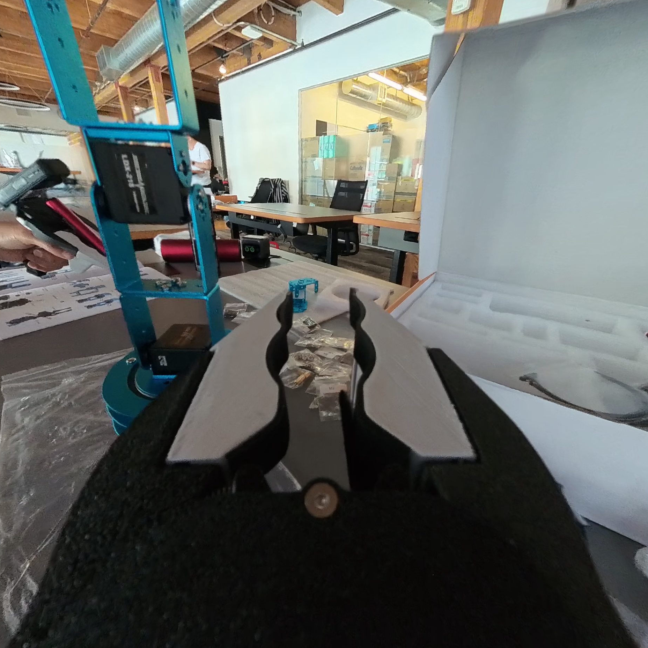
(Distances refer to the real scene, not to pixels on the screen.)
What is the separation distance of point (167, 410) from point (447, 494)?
0.068 meters

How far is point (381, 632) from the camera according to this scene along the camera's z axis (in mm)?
39

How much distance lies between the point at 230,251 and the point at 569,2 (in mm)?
4682

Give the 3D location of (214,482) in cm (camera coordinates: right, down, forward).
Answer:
(-2.3, 3.4, 6.1)

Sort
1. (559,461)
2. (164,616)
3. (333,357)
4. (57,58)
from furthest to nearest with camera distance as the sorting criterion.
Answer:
1. (333,357)
2. (559,461)
3. (57,58)
4. (164,616)

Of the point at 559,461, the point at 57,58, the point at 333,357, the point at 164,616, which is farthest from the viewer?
the point at 333,357

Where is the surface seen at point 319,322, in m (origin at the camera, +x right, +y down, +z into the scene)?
(-0.008, -0.004, 0.466)

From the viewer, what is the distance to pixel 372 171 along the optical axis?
4.416 metres

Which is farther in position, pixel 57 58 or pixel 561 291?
pixel 561 291

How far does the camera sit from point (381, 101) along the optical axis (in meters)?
4.092

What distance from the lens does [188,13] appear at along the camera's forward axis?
338.1 cm

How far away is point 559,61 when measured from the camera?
0.246 meters

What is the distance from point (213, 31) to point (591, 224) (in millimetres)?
5759

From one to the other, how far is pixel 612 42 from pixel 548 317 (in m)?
0.276

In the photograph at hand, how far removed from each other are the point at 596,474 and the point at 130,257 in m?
0.338

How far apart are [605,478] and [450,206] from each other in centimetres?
32.9

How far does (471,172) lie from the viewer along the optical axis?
1.125 ft

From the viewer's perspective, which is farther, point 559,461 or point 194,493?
point 559,461

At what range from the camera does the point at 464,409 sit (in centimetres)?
7.3

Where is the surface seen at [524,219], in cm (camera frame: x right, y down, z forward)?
(25.0, -13.2, 35.0)

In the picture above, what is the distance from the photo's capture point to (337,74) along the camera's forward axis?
4.273m

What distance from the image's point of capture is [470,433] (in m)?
0.068
